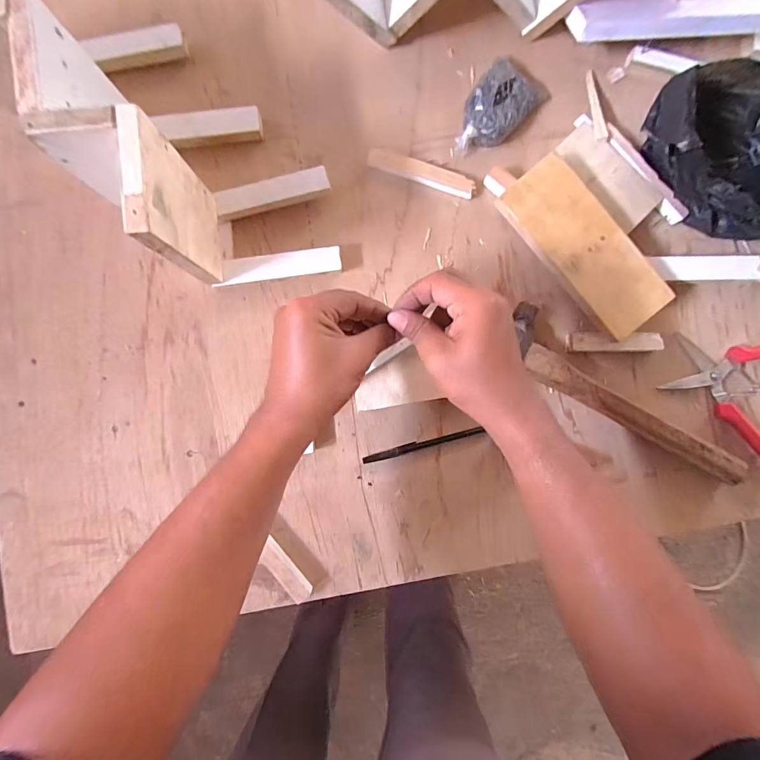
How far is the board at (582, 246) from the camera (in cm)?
44.5
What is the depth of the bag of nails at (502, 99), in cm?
46.7
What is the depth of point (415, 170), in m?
0.47
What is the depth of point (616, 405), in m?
0.45
